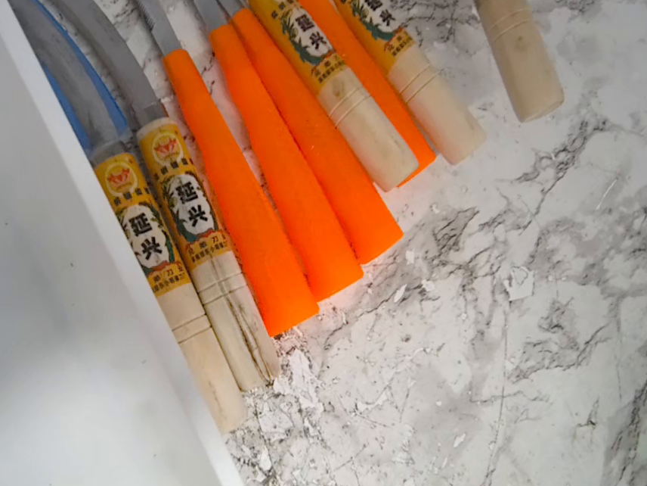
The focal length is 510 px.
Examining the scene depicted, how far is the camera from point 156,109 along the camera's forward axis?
0.245m

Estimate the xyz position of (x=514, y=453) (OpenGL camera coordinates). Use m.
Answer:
(0.112, -0.120, -0.321)

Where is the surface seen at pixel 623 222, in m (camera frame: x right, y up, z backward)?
(0.207, 0.010, -0.407)

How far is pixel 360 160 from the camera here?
0.950 feet

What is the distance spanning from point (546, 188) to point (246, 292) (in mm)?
235

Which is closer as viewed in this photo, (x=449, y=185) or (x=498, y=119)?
(x=449, y=185)

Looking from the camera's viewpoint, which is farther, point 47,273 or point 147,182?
point 147,182

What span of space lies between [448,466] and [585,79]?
28.1 cm

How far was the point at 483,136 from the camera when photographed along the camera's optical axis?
315 mm

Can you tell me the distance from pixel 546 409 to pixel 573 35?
25.3 cm

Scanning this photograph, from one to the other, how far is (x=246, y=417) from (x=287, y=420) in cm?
3.4

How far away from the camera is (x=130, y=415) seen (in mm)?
218

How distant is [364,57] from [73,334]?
213 mm

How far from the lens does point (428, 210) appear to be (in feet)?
1.074

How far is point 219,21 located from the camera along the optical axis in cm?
28.1

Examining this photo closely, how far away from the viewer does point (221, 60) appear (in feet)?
0.909

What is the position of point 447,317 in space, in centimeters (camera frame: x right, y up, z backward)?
(7.1, -4.3, -31.8)

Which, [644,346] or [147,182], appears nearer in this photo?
[147,182]

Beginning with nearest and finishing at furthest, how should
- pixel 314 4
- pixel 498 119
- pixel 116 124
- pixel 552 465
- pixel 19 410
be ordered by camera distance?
pixel 19 410 → pixel 116 124 → pixel 314 4 → pixel 552 465 → pixel 498 119

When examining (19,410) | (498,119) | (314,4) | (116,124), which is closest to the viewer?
(19,410)

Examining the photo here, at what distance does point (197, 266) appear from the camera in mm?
232

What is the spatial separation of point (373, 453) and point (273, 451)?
5.9 centimetres

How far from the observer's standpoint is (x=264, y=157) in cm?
27.0
